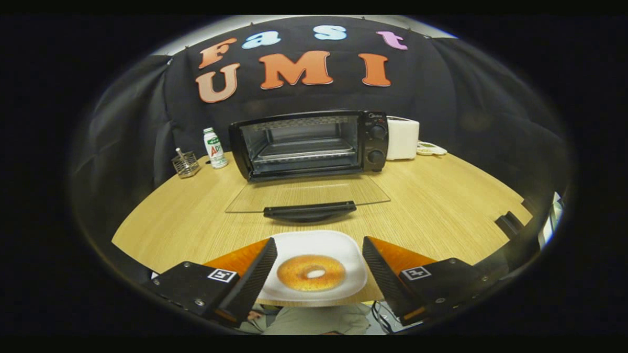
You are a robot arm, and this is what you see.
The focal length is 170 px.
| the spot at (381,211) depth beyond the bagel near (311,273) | 11 centimetres |
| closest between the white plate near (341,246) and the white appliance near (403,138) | The white plate |
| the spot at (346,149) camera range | 41 centimetres |
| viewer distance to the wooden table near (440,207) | 27 centimetres |
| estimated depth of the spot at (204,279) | 6 centimetres |
